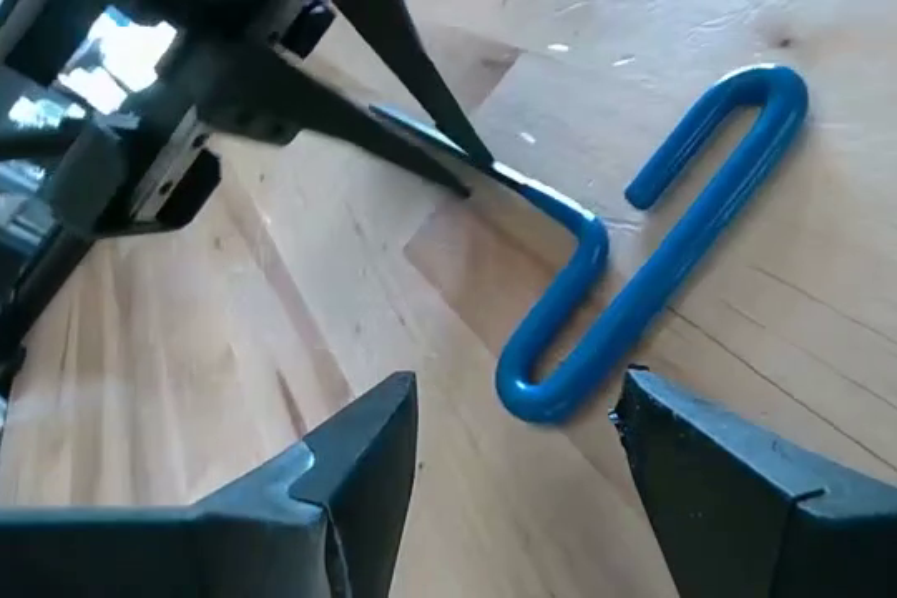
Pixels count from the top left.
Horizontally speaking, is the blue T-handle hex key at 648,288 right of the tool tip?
yes
